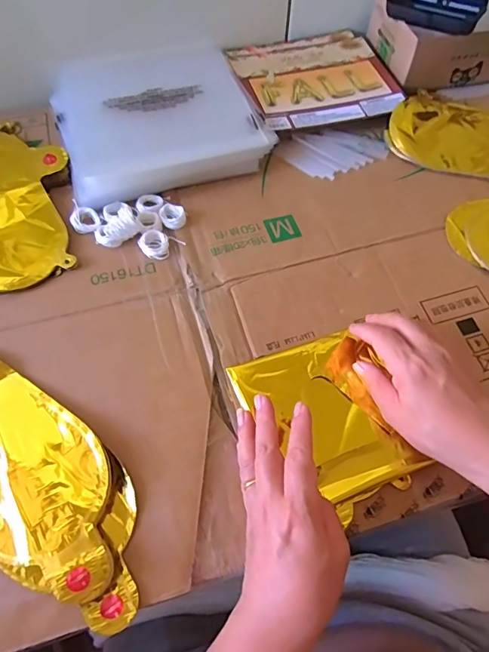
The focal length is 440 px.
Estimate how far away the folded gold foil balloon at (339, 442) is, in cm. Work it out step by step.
Edges: (238, 365), (346, 528)
Real size ≈ 16.6 cm
Size in pixels = √((346 - 238)² + (528 - 365)²) = 196 px
Distance from the camera = focal length × real size / size in pixels = 440 × 16.6 / 196 = 37.3 cm
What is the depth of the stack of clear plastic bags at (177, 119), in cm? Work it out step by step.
Edges: (71, 181), (275, 133)
Real size ≈ 25.0 cm
Size in pixels = √((275 - 71)² + (181 - 133)²) = 210 px
Distance from the camera = focal length × real size / size in pixels = 440 × 25.0 / 210 = 52.4 cm
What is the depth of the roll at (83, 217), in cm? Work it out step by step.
Edges: (75, 200), (75, 231)
Real size ≈ 3.2 cm
Size in pixels = 231 - 200 = 31 px
Distance from the camera = focal length × real size / size in pixels = 440 × 3.2 / 31 = 45.4 cm
